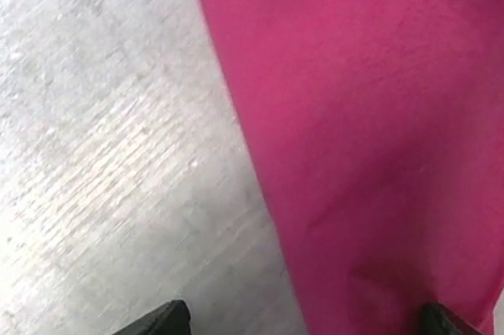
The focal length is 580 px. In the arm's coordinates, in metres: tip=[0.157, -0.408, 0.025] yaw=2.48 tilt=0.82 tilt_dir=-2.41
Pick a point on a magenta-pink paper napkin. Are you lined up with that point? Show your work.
Magenta-pink paper napkin: at (416, 101)
Where the gripper would land, going straight down: (302, 312)
Error right in the picture: about 0.027 m
Error up in the picture: about 0.054 m
Picture right, in the arm's axes = (cos(yaw), sin(yaw)) = (cos(2.48), sin(2.48)) = (-0.789, 0.614)
Picture up, in the arm's axes = (-sin(yaw), cos(yaw)) = (-0.614, -0.789)
Move = error right * picture right + error up * picture up = 0.027 * (-0.789, 0.614) + 0.054 * (-0.614, -0.789) = (-0.054, -0.026) m
Goal = tip + move = (0.157, -0.408) + (-0.054, -0.026) = (0.103, -0.434) m
Length of the move = sqrt((-0.054)^2 + (-0.026)^2) = 0.060 m
Lined up (within 0.02 m)? 0.060 >= 0.02, so no
